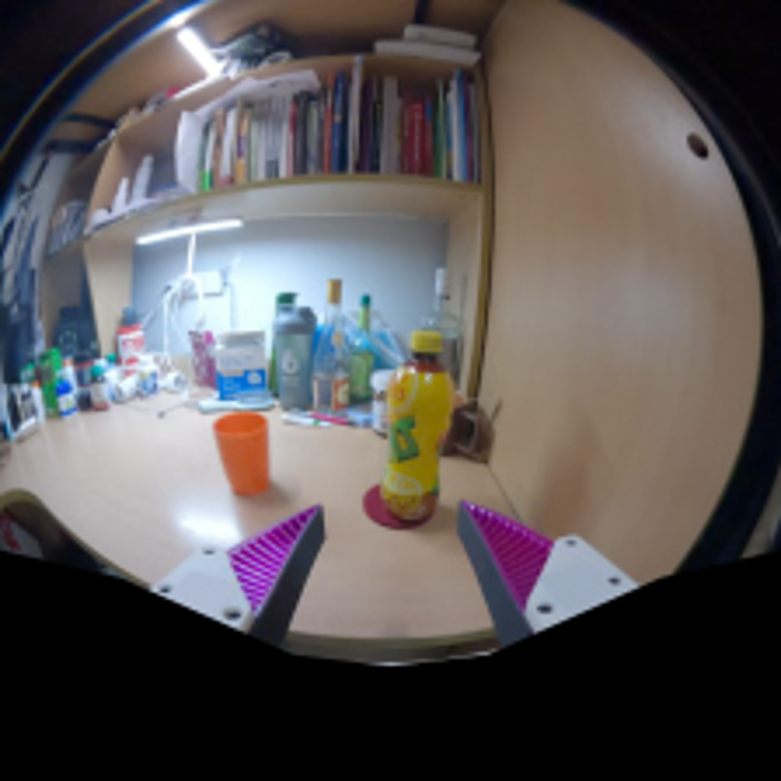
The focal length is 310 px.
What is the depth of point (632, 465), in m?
0.17
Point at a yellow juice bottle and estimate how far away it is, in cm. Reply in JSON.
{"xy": [420, 392], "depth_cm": 28.4}
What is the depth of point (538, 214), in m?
0.31
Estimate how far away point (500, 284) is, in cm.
45.6
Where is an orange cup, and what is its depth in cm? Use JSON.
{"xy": [242, 437], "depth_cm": 32.1}
